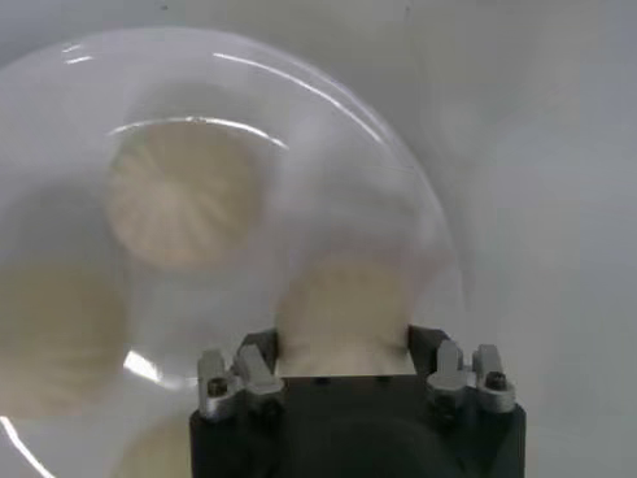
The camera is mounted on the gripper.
Find the difference in distance from the camera, the surface at [511, 264] versus the surface at [38, 386]. (in mm) Return JSON. Answer: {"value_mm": 72}
Find the difference in distance from the camera, the surface at [322, 59] versus the surface at [3, 277]. (in mm) Return JSON. Answer: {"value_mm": 47}
is the camera less than 330 mm away from the surface at [335, 204]
Return JSON. Answer: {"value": true}
If I'm looking through this camera, how far away is the surface at [293, 86]? (in mm) Return JSON. Answer: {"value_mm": 247}
is the camera less than 100 mm away from the surface at [445, 203]
Return JSON. Answer: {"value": false}
Any idea how far the surface at [511, 264] is from the surface at [322, 59]? (in mm) Return JSON. Answer: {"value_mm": 183}
